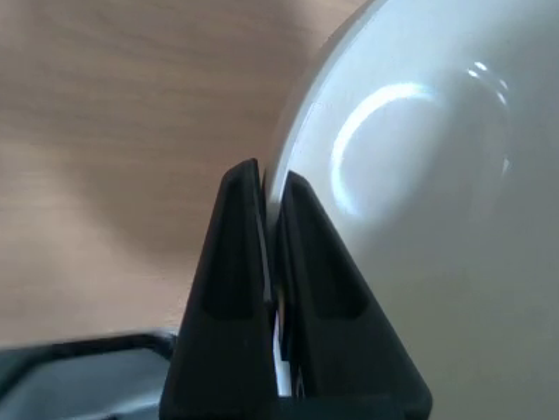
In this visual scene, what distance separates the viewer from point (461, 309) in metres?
0.161

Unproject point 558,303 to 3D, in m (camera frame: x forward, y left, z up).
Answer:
(0.159, -0.090, -0.030)

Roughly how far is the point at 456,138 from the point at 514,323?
0.063 meters

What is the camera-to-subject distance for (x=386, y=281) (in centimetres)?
16.0

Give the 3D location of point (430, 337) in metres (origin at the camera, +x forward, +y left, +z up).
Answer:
(0.156, -0.049, -0.042)

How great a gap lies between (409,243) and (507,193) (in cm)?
3.8

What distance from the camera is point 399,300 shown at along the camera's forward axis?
159 mm

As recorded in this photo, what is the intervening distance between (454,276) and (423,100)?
0.060 metres

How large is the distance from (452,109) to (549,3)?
3.8 centimetres

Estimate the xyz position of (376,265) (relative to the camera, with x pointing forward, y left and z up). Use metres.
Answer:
(0.159, -0.032, -0.019)

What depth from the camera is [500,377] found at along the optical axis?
150mm

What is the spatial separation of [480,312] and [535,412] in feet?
0.105

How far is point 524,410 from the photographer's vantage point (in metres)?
0.143

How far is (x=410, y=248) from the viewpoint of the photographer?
0.534ft

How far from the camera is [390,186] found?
158 mm

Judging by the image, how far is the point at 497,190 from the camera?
0.543 ft

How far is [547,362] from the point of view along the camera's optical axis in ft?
0.494
